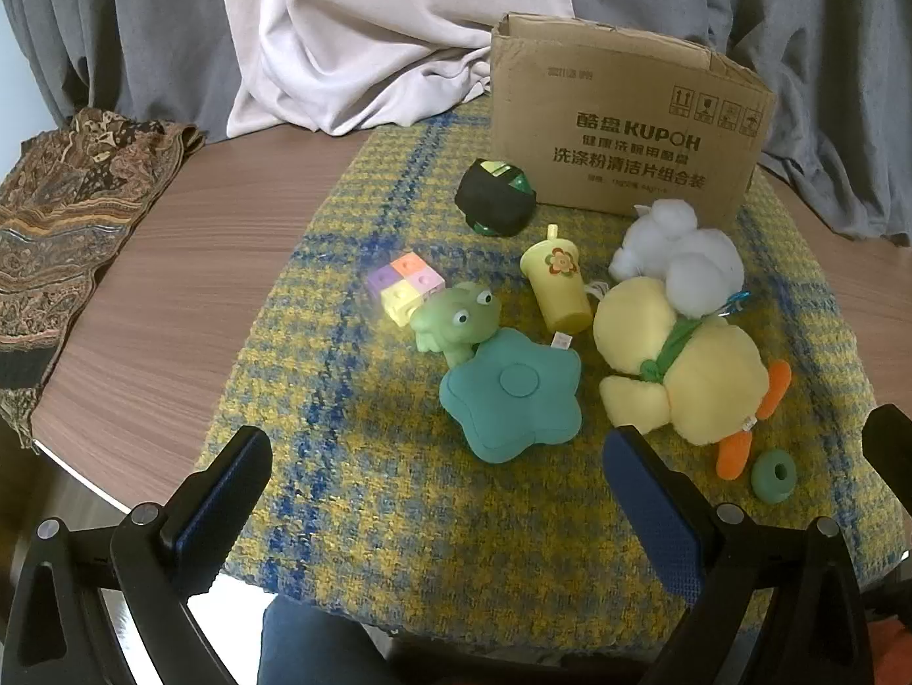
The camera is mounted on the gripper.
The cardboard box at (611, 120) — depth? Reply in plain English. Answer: From the look of it, the cardboard box at (611, 120) is 0.267m from the camera.
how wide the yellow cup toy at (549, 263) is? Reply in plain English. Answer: The yellow cup toy at (549, 263) is roughly 0.034m across.
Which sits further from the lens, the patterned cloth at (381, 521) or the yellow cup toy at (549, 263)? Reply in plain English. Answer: In terms of distance to the camera, between the yellow cup toy at (549, 263) and the patterned cloth at (381, 521) the larger belongs to the yellow cup toy.
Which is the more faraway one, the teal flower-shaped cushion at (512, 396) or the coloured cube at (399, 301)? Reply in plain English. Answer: Given the teal flower-shaped cushion at (512, 396) and the coloured cube at (399, 301), the farther one from the lens is the coloured cube.
